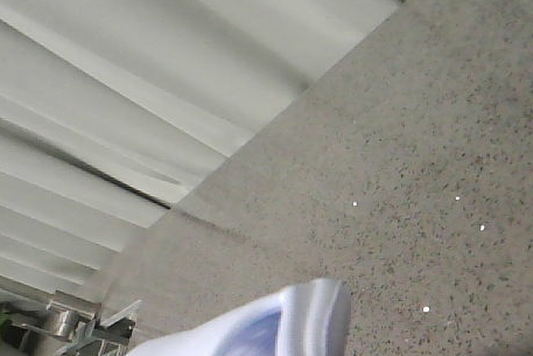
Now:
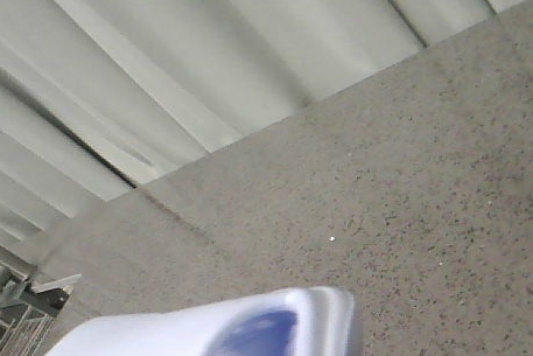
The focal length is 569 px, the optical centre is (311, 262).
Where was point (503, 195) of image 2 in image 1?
[501, 119]
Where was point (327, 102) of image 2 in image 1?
[323, 79]
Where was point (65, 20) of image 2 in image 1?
[69, 69]
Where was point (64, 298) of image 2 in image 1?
[132, 326]
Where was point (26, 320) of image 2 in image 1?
[103, 355]
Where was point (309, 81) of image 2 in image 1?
[302, 64]
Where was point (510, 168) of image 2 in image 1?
[503, 92]
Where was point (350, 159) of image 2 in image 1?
[356, 126]
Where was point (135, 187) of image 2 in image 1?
[170, 207]
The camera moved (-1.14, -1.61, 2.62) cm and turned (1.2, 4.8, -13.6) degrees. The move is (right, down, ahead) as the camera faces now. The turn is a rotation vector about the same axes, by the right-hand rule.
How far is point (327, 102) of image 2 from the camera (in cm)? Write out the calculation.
Match in image 1: (323, 79)
Lens distortion: small
Corrected for the turn = (323, 79) rotated by (-1.2, -4.8, 13.6) degrees = (317, 94)
Parallax in x = 317 - 327 = -10 px
Pixels from centre = 317 - 311 = 6 px
Depth = (focal length * move right - pixels from centre * move ahead) / parallax = (569 * (-1.14) - 6 * 2.62) / (-10) = (-648.66 - 15.72) / (-10) = -664.38 / (-10) = 66.4 cm
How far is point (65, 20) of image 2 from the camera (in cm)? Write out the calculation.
Match in image 1: (69, 69)
Lens distortion: small
Corrected for the turn = (69, 69) rotated by (-1.2, -4.8, 13.6) degrees = (66, 17)
Parallax in y = 17 - 20 = -3 px, too small to triangulate
Estimated depth: about 71.2 cm
